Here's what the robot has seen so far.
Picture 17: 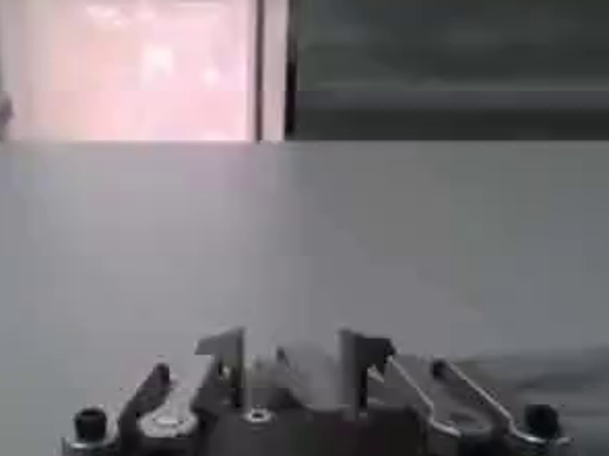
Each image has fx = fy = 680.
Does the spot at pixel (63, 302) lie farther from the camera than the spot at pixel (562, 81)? No
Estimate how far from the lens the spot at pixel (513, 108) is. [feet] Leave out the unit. 4.0
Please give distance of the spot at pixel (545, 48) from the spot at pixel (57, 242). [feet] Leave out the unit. 4.6
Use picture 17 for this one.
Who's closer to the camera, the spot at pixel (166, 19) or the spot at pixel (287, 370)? spot at pixel (287, 370)
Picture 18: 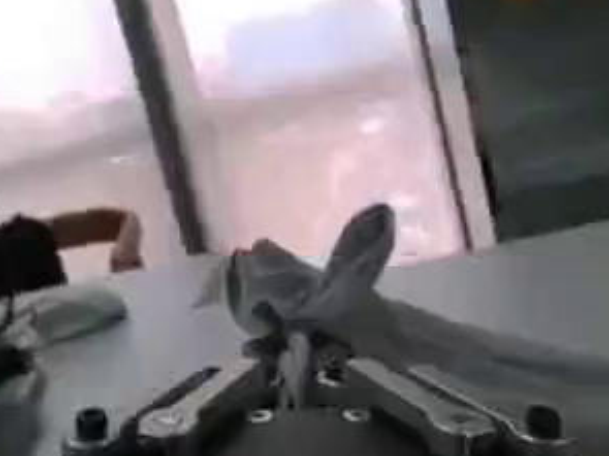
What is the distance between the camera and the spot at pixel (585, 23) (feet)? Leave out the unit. 4.7
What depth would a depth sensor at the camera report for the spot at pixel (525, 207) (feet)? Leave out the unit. 4.9
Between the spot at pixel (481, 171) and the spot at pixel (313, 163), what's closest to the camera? spot at pixel (481, 171)
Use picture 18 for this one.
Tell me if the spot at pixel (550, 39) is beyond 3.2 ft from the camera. Yes
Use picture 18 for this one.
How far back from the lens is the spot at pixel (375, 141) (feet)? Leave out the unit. 5.7
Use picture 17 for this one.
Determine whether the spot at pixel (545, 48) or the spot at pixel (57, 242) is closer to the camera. spot at pixel (57, 242)
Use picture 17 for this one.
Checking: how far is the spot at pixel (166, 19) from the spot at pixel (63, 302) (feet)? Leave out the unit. 4.7
